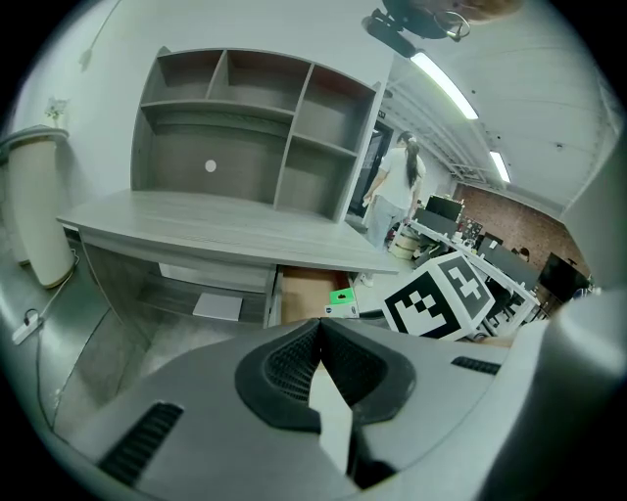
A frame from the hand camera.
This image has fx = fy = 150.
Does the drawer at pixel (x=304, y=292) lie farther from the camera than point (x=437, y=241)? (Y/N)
N
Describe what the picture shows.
A wide-angle view from a gripper shows a grey desk with a hutch against a white wall, with a person standing in an office area behind it.
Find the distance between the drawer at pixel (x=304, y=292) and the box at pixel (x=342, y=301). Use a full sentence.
The real-world distance between the drawer at pixel (x=304, y=292) and the box at pixel (x=342, y=301) is approximately 139 mm.
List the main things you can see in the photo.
There is a grey desk with shelves, an open drawer, a cube with black-and-white markers, a person, and some desks with monitors.
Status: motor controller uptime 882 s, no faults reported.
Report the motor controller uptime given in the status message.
The motor controller uptime is 882 s.
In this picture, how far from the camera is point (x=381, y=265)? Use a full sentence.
Relative to the camera, point (x=381, y=265) sits at a depth of 345 mm.
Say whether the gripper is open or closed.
The gripper looks closed, with its dark fingertips together.
